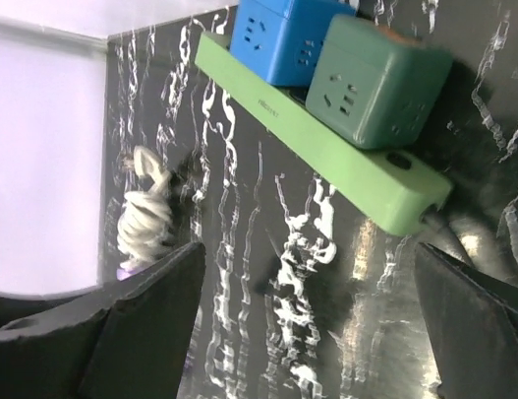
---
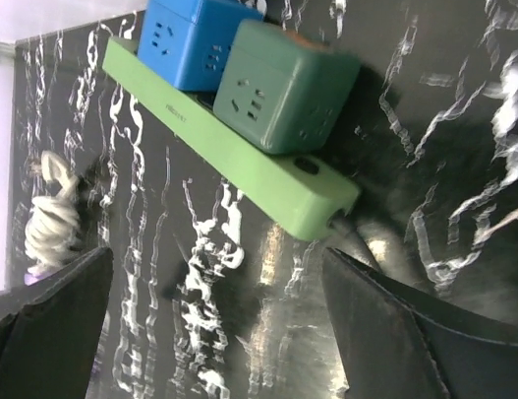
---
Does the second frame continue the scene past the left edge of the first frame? no
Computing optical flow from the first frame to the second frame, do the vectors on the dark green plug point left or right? left
